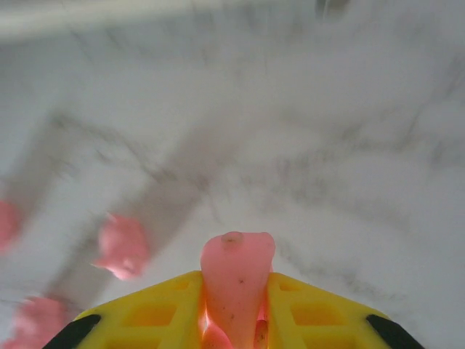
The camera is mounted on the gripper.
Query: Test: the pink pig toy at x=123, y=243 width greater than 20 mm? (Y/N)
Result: Y
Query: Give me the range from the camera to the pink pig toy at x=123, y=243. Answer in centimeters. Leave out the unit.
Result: 20.8
